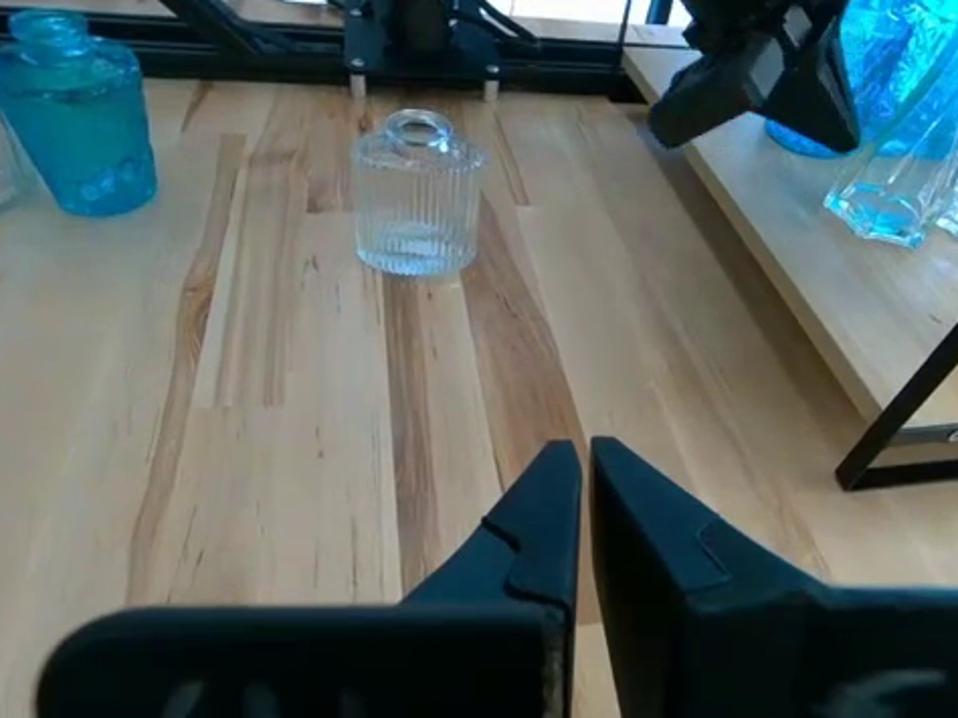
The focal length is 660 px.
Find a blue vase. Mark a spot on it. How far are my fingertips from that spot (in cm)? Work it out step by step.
Where the fingertips would meet: pixel (583, 465), depth ≈ 10.9 cm
Blue vase: pixel (65, 79), depth ≈ 32.5 cm
Forward = object depth - fingertip depth = 32.5 - 10.9 = 21.6 cm
Right of the fingertips ≈ -23.8 cm
Down from the fingertips ≈ -15.6 cm
Straight-line distance = √(forward² + right² + down²) = √(21.6² + (-23.8)² + (-15.6)²) = 35.7 cm
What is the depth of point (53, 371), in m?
0.29
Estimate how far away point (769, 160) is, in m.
0.43
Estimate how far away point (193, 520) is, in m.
0.25
